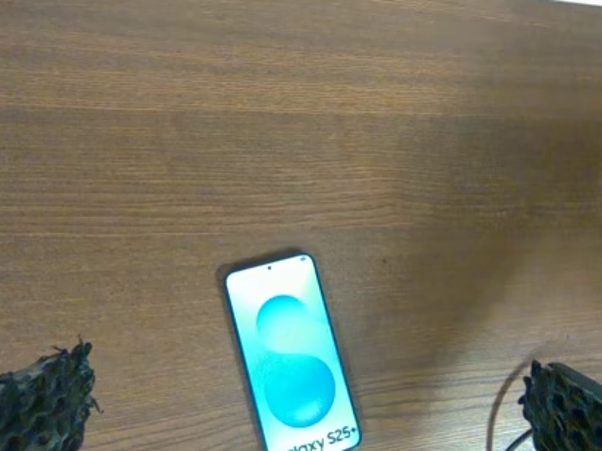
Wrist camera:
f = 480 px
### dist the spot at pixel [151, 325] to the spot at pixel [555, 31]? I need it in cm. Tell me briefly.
Roughly 52 cm in a straight line.

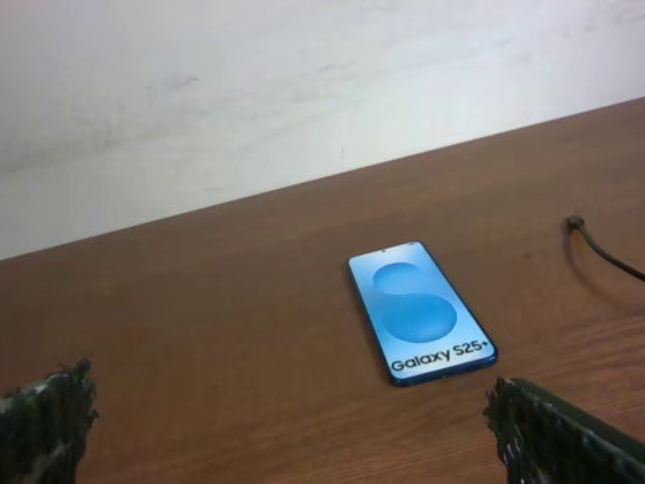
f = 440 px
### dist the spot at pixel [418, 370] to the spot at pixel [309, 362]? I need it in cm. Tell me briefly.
Roughly 8 cm in a straight line.

